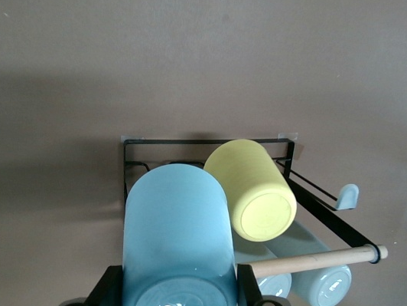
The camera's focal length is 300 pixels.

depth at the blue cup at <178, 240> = 14.0 cm
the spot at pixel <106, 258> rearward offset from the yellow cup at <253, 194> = 15.9 cm
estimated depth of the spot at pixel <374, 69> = 43.3 cm
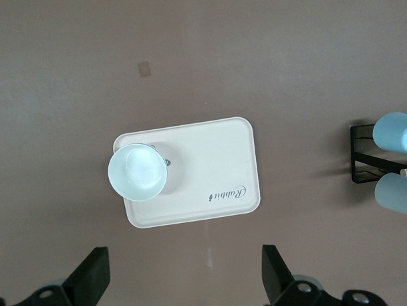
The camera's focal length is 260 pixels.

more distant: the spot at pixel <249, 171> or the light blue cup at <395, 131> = the spot at pixel <249, 171>
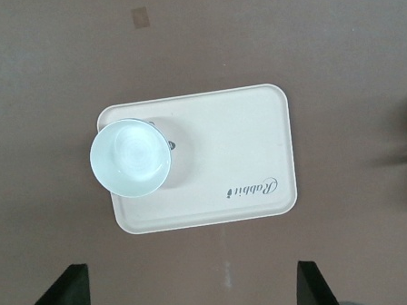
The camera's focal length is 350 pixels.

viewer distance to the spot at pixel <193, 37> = 54.5 cm
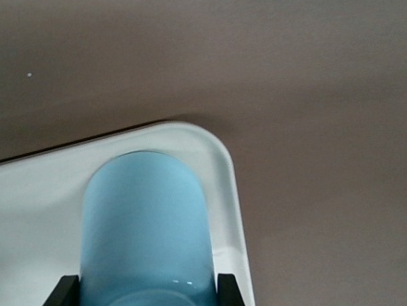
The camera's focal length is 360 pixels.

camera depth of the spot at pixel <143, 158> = 19.2 cm
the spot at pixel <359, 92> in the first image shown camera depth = 43.7 cm
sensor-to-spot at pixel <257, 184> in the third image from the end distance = 59.2 cm
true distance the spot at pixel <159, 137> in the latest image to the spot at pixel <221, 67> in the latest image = 5.0 cm
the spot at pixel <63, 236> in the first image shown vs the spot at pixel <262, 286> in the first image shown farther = the spot at pixel <63, 236> in the first image shown
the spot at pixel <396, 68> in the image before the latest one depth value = 54.8 cm
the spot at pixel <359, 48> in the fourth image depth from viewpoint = 20.6 cm
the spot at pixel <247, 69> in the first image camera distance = 37.4 cm
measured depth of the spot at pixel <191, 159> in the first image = 38.7 cm
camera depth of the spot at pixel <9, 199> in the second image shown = 59.0 cm
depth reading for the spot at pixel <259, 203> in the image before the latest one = 59.9 cm
